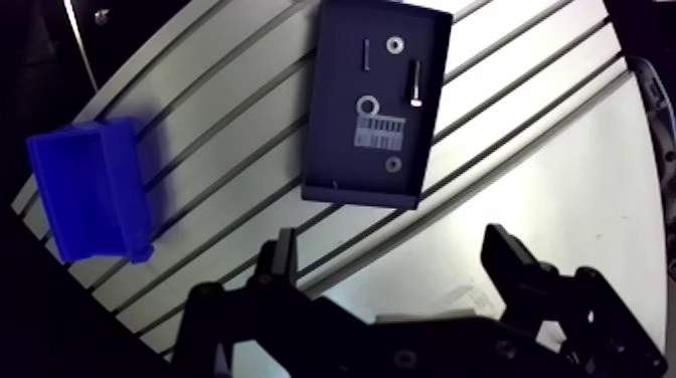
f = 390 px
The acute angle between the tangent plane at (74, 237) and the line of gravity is 9°.
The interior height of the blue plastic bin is 2.9 in.
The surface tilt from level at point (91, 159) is 7°.
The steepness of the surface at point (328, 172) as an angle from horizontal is 1°.
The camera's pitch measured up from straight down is 22°.
